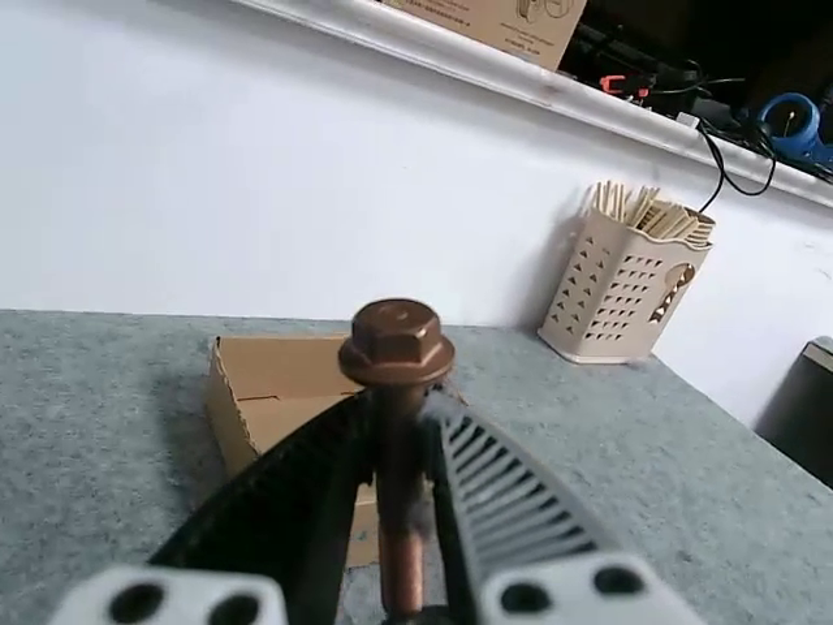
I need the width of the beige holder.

13.1 centimeters.

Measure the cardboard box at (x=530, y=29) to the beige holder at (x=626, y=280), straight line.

25.6 centimeters.

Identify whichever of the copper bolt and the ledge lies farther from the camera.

The ledge.

